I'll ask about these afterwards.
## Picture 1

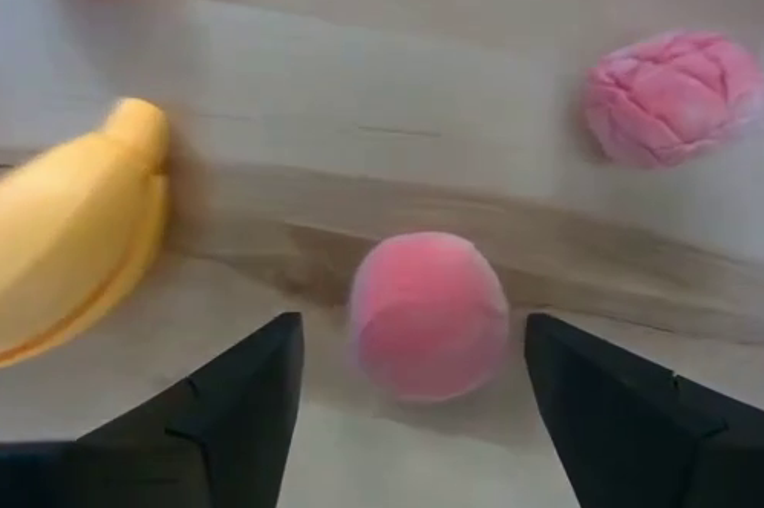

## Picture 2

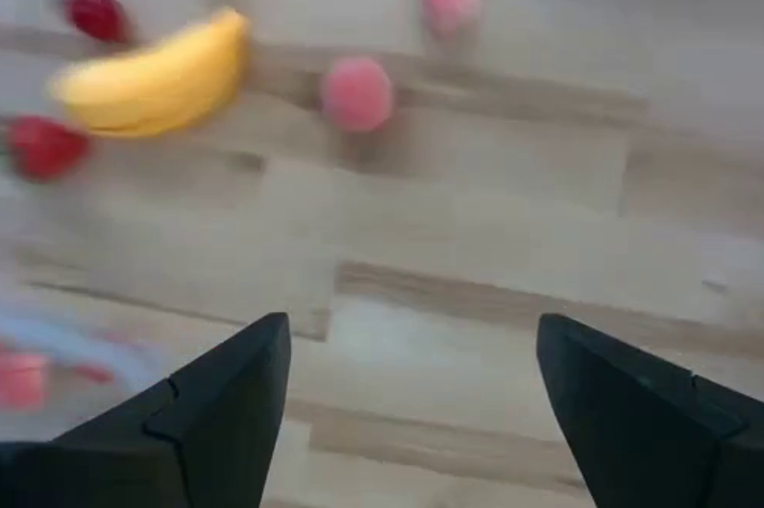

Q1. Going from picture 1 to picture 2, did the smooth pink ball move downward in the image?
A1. No.

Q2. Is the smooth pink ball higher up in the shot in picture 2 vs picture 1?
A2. Yes.

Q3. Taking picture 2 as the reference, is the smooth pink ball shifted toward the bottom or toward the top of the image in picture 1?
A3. Toward the bottom.

